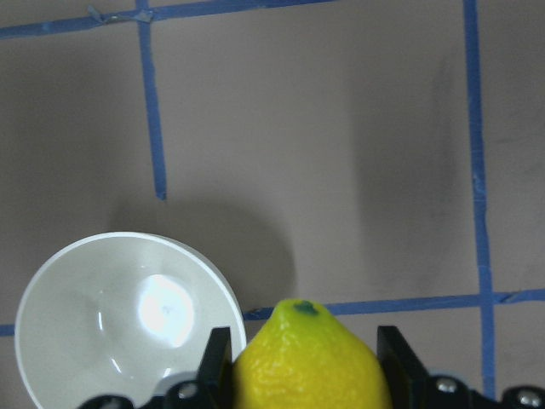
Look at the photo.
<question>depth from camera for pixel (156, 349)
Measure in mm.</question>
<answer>It's roughly 319 mm from the lens.</answer>
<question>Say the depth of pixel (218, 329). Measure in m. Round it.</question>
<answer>Somewhere near 0.15 m.</answer>
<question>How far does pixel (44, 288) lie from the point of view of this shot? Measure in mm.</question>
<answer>Estimated at 263 mm.</answer>
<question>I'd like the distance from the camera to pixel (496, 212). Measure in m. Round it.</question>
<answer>I'd estimate 0.30 m.</answer>
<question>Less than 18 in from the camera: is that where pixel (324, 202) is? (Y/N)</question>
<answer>Y</answer>
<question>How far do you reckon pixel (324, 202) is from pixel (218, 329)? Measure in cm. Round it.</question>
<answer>About 17 cm apart.</answer>
